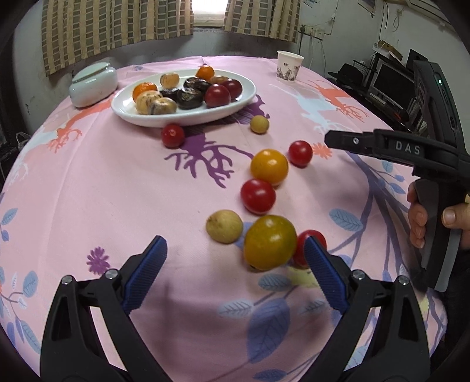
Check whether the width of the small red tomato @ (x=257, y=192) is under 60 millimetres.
Yes
